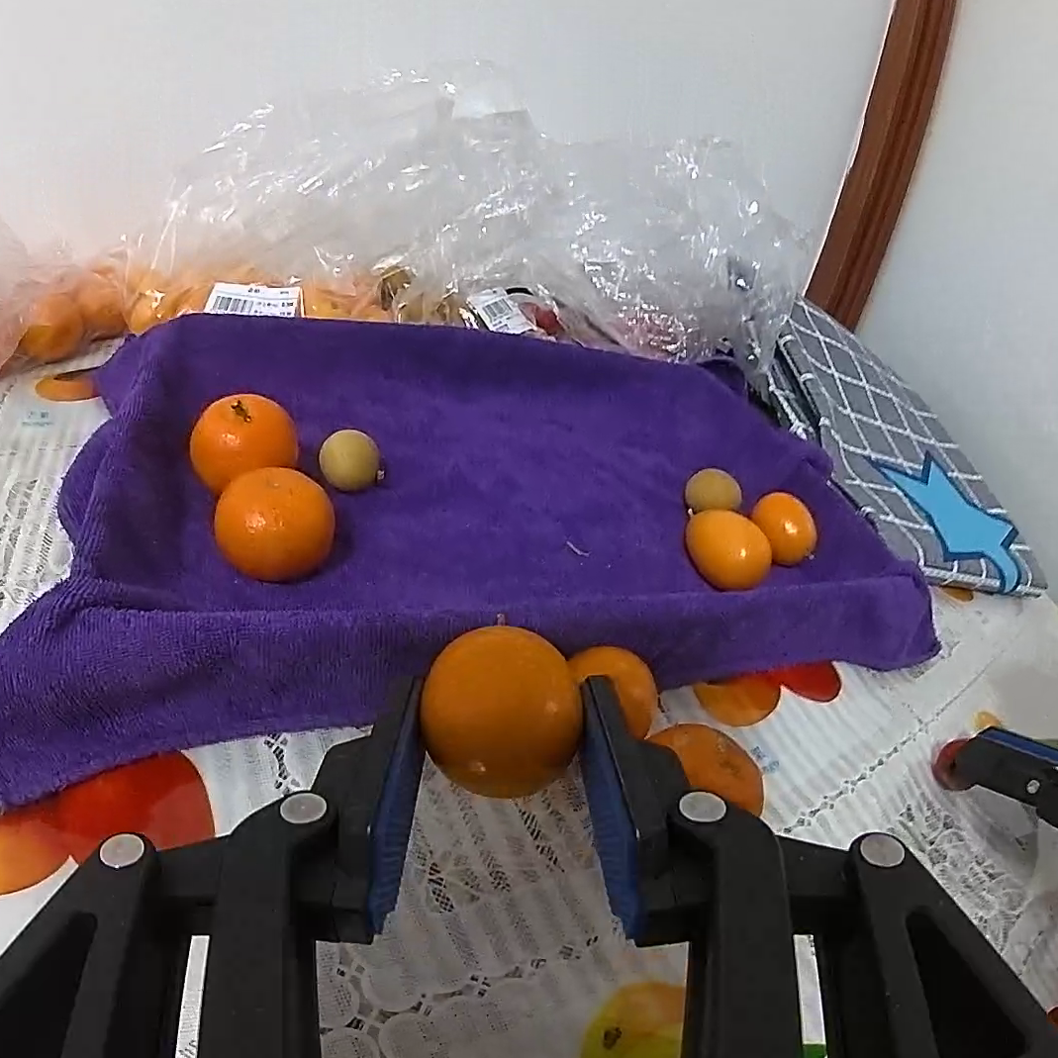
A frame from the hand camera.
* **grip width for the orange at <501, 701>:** 2.9cm
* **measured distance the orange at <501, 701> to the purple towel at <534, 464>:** 19.7cm
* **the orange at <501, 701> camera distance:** 10.2cm
